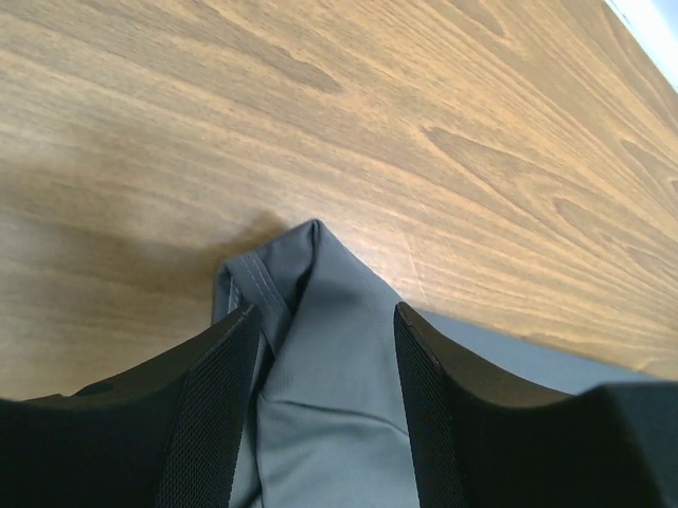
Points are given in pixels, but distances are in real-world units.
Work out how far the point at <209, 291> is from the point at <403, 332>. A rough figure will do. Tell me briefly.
Estimated: 8 cm.
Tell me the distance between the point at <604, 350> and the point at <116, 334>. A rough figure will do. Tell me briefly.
Roughly 36 cm in a straight line.
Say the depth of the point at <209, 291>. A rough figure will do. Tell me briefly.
Its depth is about 17 cm.
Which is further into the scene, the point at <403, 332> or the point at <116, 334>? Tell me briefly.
Farther: the point at <116, 334>
